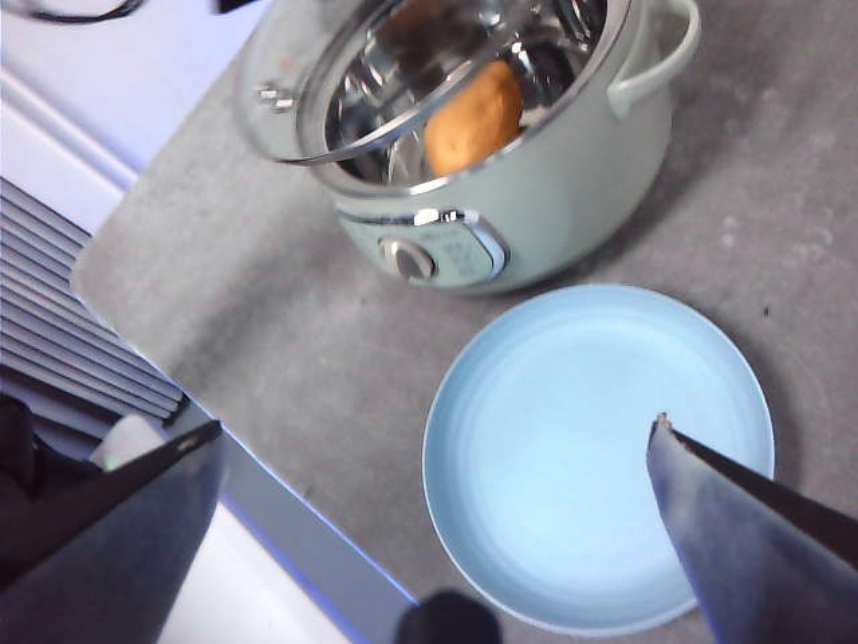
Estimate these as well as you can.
> After a vertical flip (top swapped with bottom), which half of the image would the part of the plate at <598, 455> be in, left or right?
Options: left | right
right
> In a left-to-right mirrored copy of this picture, which half holds the part of the plate at <598, 455>: right or left?
Options: left | right
left
